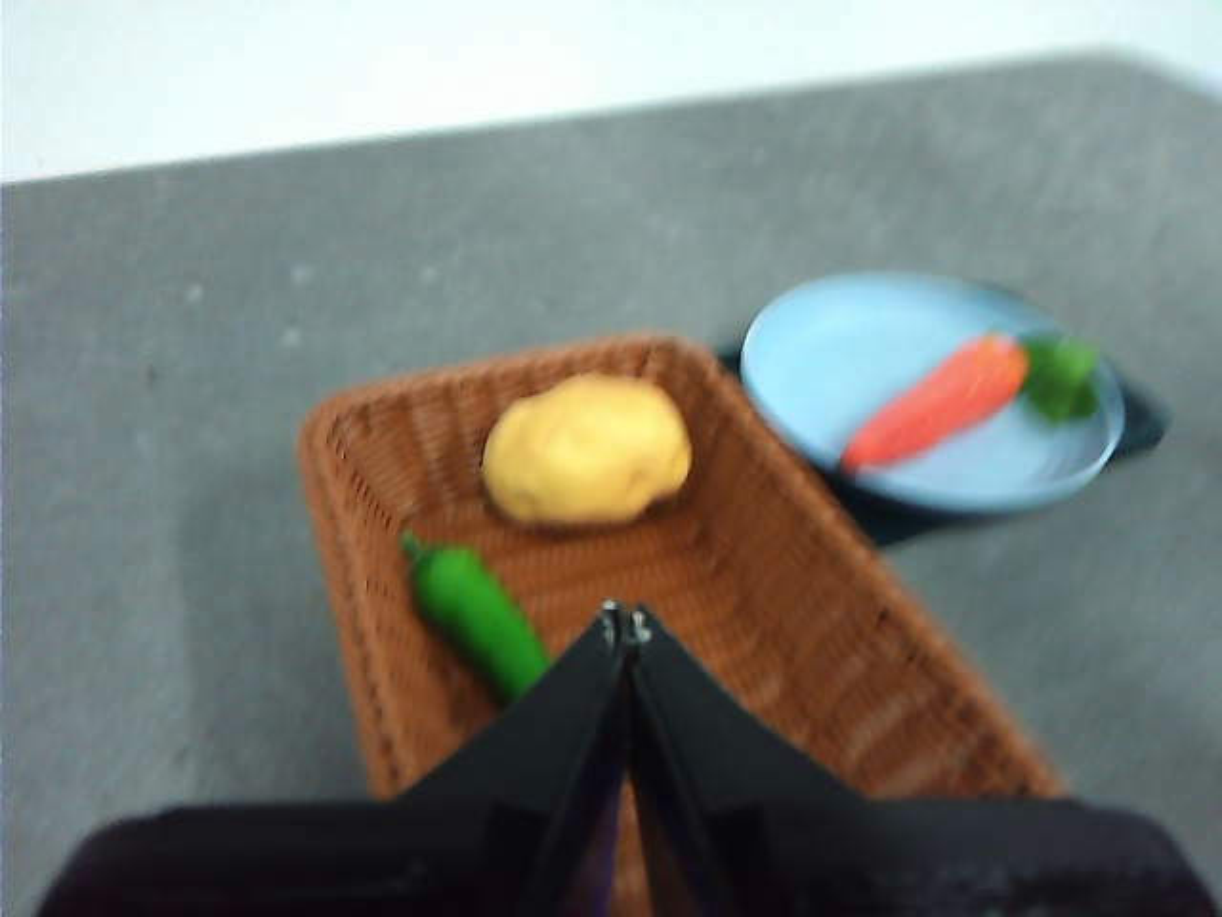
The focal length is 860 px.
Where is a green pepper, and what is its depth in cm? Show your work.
Location: (480, 612)
Endpoints: (442, 633), (500, 583)
Size in the image = √((500 − 442)² + (633 − 583)²) = 77 px
Actual size ≈ 2.9 cm
Depth = focal length × actual size ÷ size in the image = 860 × 2.9 ÷ 77 = 32.4 cm
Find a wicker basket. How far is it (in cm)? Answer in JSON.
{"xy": [346, 449], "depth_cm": 37.1}
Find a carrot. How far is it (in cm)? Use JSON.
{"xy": [936, 400], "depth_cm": 46.6}
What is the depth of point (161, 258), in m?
0.575
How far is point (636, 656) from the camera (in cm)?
11.2
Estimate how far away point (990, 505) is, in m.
0.437
